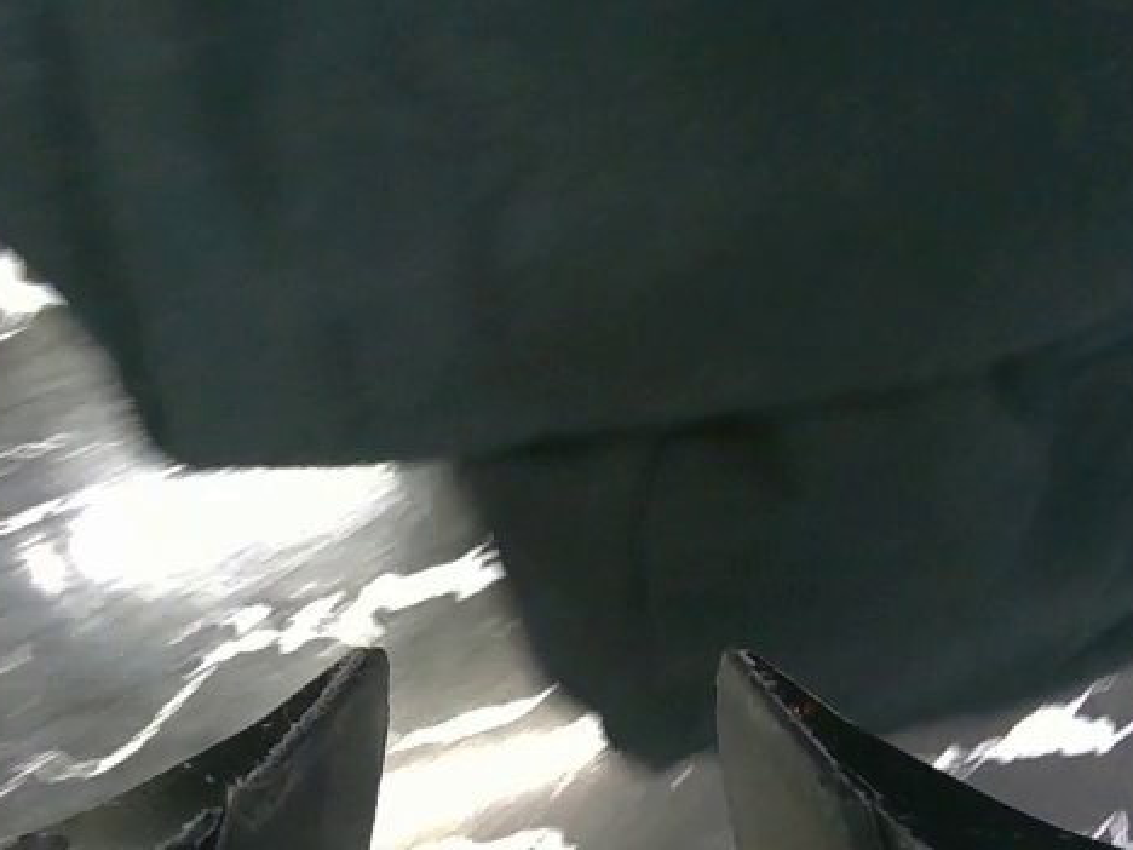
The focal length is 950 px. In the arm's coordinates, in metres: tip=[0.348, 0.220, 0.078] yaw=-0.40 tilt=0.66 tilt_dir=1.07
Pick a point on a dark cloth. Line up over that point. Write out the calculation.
Dark cloth: at (848, 316)
Going straight down, the gripper lands at: (530, 574)
Offset right in the image ≈ 0.070 m
Offset up in the image ≈ 0.056 m
Image right, in the arm's axes = (cos(yaw), sin(yaw)) = (cos(-0.40), sin(-0.40)) = (0.921, -0.389)
Image up, in the arm's axes = (-sin(yaw), cos(yaw)) = (0.389, 0.921)
Move = offset right × image right + offset up × image up = 0.070 × (0.921, -0.389) + 0.056 × (0.389, 0.921) = (0.086, 0.024) m
Goal = tip + move = (0.348, 0.220) + (0.086, 0.024) = (0.434, 0.244) m
Distance to move = √(0.086² + 0.024²) = 0.089 m
Lined up to begin with (within 0.02 m)? 0.089 ≥ 0.02, so no
